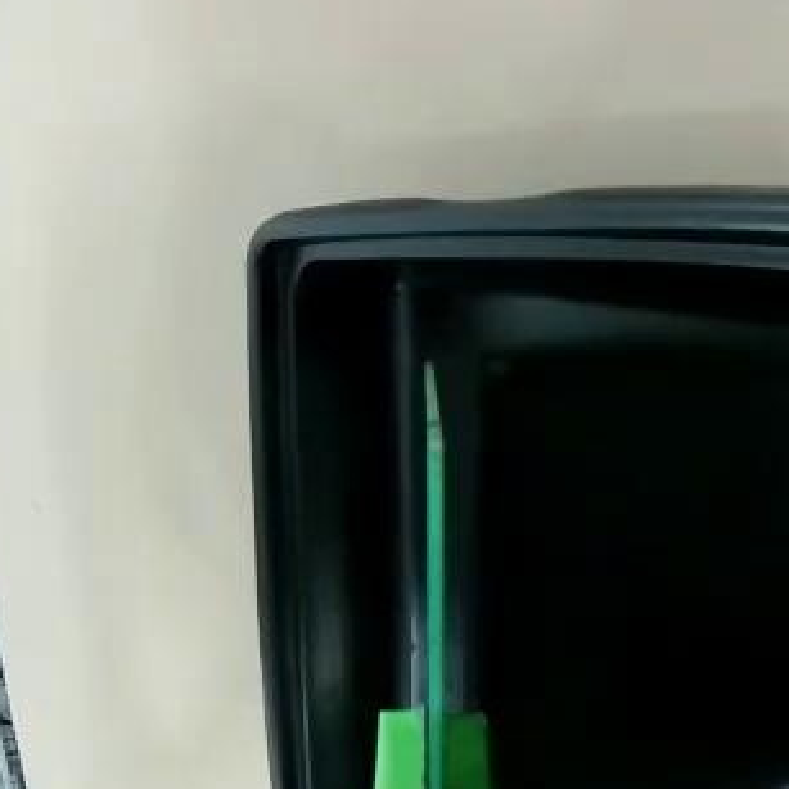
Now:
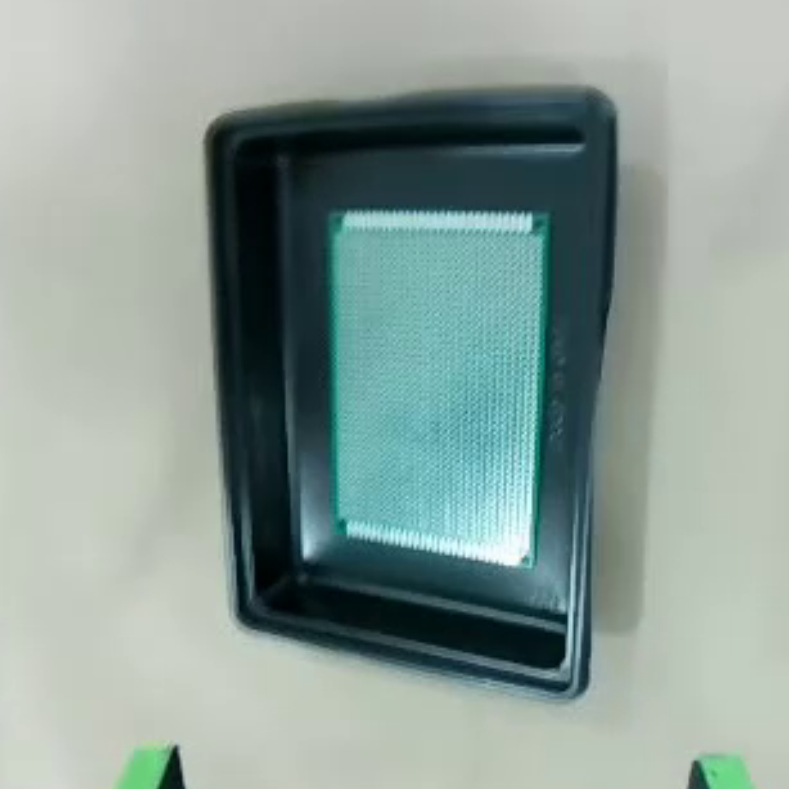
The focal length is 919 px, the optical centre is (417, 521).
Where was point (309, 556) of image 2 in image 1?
out of view
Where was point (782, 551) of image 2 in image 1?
out of view
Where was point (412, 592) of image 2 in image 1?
out of view
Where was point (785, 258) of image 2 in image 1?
out of view
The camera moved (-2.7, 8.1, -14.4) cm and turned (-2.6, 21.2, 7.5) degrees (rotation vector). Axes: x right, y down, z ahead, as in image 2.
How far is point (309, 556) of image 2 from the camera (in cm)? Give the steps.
In image 1: out of view, so can't triangulate
Depth ≈ 35.7 cm
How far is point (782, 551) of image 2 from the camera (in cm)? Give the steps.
In image 1: out of view, so can't triangulate
Depth ≈ 27.7 cm
